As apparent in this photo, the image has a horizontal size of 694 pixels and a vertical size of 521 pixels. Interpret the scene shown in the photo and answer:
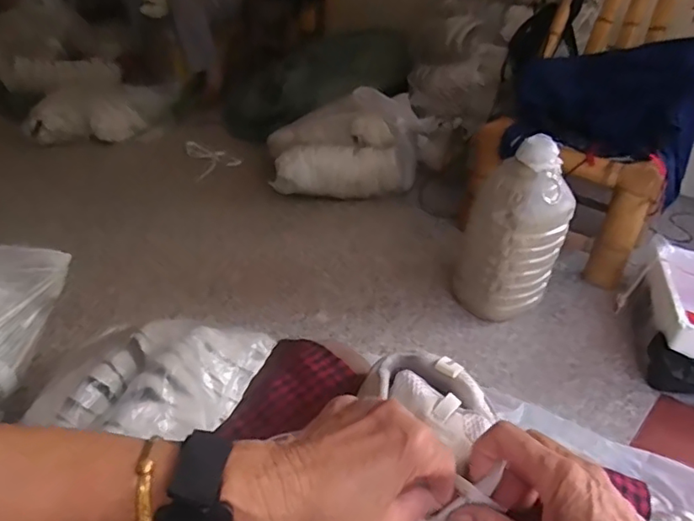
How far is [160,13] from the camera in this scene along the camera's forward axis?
218.9cm

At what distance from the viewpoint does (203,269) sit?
4.390ft

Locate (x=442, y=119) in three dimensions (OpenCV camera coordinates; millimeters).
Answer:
(308, -454, 1772)

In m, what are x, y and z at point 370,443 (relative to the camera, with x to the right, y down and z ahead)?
(0.013, 0.099, 0.299)

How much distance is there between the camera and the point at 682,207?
175.2cm

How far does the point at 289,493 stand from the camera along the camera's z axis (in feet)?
0.91

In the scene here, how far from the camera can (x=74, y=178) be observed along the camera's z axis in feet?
6.09

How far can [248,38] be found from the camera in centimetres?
241.1

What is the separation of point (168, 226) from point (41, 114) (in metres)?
0.75

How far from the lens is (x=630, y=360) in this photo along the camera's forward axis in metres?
1.17

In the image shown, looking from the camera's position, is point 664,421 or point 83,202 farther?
point 83,202

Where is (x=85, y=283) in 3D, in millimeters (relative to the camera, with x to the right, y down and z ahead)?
(-606, 54, 1276)

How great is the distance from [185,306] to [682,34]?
138.1cm

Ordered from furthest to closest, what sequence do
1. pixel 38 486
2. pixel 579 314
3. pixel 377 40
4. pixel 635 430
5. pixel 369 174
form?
1. pixel 377 40
2. pixel 369 174
3. pixel 579 314
4. pixel 635 430
5. pixel 38 486

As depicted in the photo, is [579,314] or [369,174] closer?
[579,314]

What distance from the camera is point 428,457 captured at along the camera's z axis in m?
0.30

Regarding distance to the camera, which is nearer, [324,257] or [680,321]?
[680,321]

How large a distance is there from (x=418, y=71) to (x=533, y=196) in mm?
934

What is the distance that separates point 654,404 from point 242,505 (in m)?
1.06

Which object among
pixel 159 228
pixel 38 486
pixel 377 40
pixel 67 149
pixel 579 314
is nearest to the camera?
pixel 38 486

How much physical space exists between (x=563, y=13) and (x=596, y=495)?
1.50 m

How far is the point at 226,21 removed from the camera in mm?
2306

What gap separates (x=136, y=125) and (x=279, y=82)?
52.3 centimetres
